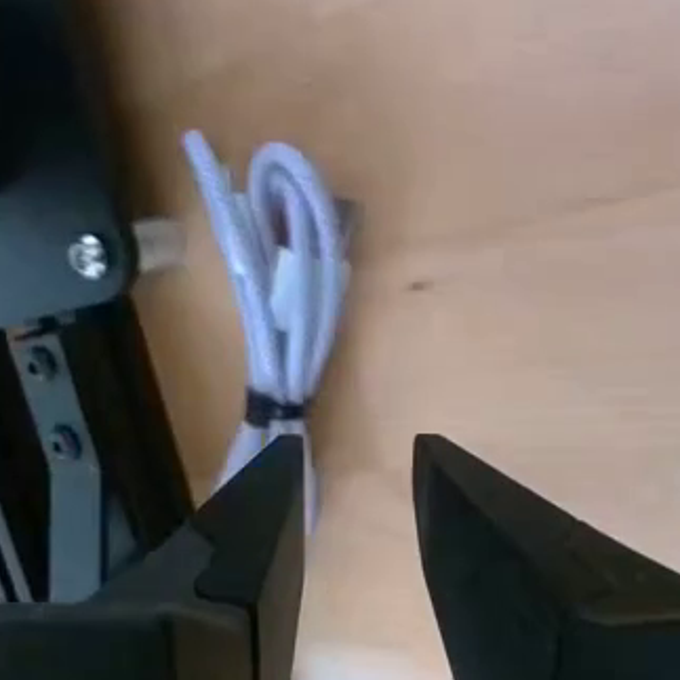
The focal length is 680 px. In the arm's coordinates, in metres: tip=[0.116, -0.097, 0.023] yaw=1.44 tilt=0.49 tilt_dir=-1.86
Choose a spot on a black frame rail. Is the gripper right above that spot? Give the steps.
Black frame rail: at (57, 415)
Where the gripper would land: (420, 394)
Gap right in the picture ≈ -0.086 m
Gap up in the picture ≈ -0.013 m
Picture right, in the arm's axes = (cos(yaw), sin(yaw)) = (cos(1.44), sin(1.44)) = (0.130, 0.991)
Picture up, in the arm's axes = (-sin(yaw), cos(yaw)) = (-0.991, 0.130)
Move = gap right * picture right + gap up * picture up = -0.086 * (0.130, 0.991) + (-0.013) * (-0.991, 0.130) = (0.002, -0.087) m
Goal = tip + move = (0.116, -0.097) + (0.002, -0.087) = (0.118, -0.184) m
Length of the move = sqrt(0.002^2 + (-0.087)^2) = 0.087 m
Lined up (within 0.02 m)? 0.087 >= 0.02, so no
